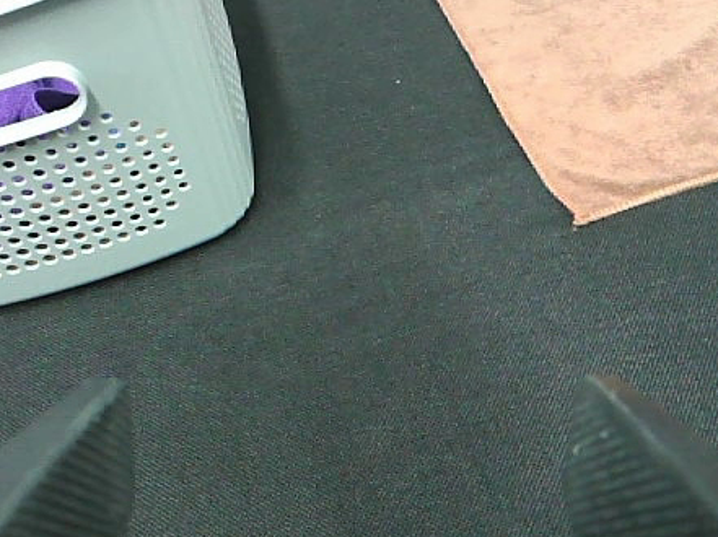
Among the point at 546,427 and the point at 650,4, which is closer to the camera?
the point at 546,427

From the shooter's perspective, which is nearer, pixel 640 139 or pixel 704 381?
pixel 704 381

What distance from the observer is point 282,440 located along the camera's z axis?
396 mm

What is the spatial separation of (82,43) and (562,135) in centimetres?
29.1

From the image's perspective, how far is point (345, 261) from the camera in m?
0.459

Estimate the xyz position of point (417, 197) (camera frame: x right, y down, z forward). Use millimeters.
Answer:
(35, -43, 481)

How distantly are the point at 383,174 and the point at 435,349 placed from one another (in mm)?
130

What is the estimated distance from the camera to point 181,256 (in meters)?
0.475

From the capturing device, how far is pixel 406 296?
438 mm

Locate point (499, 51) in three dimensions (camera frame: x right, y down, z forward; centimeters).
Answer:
(9.7, -15.1, 55.3)

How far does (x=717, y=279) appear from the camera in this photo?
1.383 feet

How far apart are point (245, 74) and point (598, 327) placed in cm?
31.0

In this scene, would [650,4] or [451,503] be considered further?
[650,4]

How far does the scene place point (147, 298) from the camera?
46.0 cm

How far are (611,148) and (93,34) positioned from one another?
304 millimetres

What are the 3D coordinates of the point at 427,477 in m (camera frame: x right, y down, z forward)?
(0.031, 0.096, 0.376)

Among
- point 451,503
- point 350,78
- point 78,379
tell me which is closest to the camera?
point 451,503

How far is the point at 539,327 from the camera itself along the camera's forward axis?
0.417 metres

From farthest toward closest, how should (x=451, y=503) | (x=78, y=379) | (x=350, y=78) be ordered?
(x=350, y=78)
(x=78, y=379)
(x=451, y=503)

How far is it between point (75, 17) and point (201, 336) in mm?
181

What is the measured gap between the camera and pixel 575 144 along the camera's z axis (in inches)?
19.33

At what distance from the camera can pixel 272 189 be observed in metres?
0.500

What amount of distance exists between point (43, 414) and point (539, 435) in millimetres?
251
